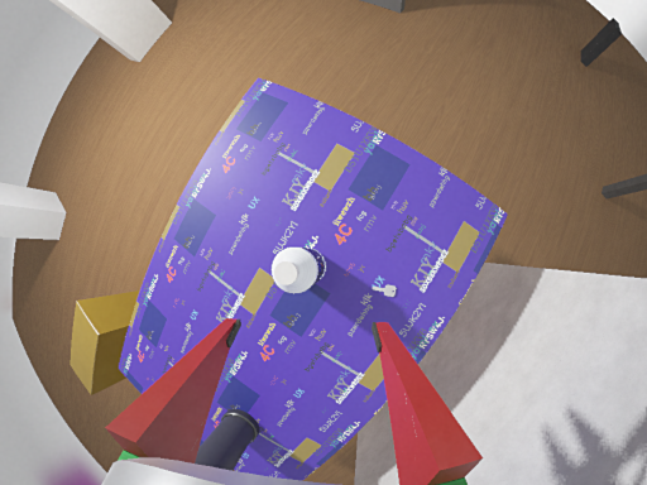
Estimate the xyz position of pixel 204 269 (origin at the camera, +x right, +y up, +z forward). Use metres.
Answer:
(-0.243, -0.055, 0.483)

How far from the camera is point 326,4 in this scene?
1.31 metres

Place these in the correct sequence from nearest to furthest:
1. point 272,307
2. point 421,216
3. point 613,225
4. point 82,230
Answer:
1. point 421,216
2. point 272,307
3. point 613,225
4. point 82,230

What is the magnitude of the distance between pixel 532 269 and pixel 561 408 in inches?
16.30

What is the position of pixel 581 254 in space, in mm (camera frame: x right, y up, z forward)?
(1612, -75, 1026)

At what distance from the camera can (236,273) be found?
18.58 inches

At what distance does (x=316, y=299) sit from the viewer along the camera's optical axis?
0.45 meters

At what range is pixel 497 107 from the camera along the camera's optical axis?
1135 millimetres

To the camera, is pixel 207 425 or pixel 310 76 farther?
pixel 310 76

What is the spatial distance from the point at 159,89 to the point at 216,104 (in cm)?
69.1

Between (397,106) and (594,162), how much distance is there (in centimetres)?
150.6

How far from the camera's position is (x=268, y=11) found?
4.506ft

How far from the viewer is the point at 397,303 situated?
428mm

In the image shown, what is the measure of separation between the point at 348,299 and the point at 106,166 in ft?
7.49

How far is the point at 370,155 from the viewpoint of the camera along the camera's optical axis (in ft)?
1.45

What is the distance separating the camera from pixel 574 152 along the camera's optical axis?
1039mm

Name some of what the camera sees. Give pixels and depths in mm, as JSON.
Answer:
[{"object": "bottle", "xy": [302, 269], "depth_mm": 337}, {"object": "key", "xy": [387, 289], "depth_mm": 428}]
